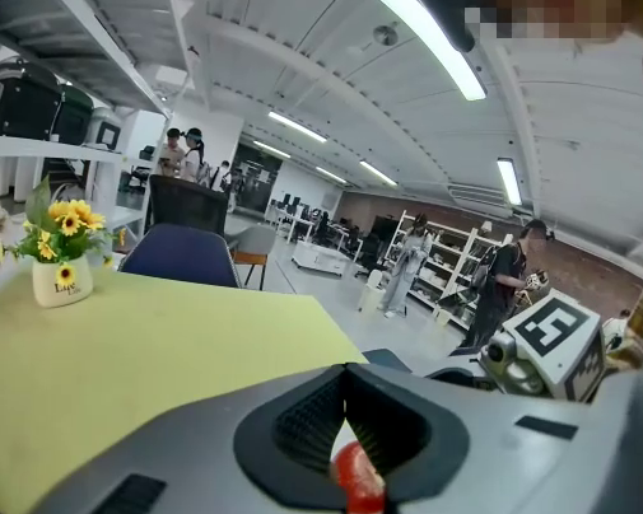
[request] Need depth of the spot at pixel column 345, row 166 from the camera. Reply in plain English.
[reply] 4.75 meters, roughly.
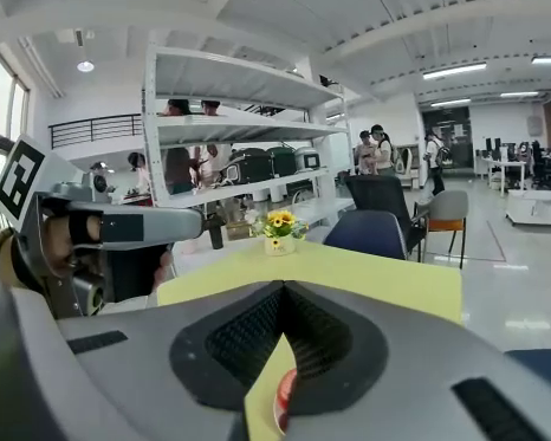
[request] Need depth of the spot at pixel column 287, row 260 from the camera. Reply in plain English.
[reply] 0.69 meters, roughly.
